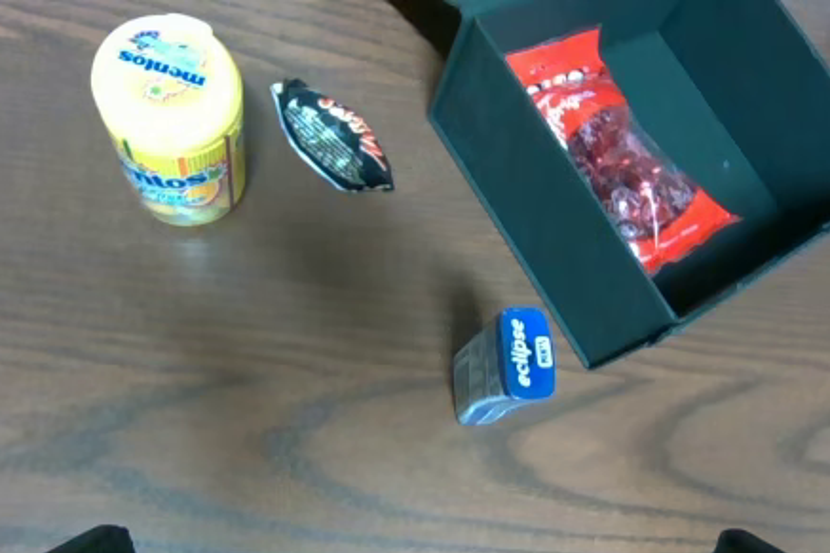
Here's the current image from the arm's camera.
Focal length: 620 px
<question>Would the lid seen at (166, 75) appear on the right or left if this photo were shown mirrored?</question>
<answer>right</answer>
<question>In image terms, which way, left or right, should the gripper shift to go from the black snack packet seen at (329, 133) over to the lid?</question>
<answer>left</answer>
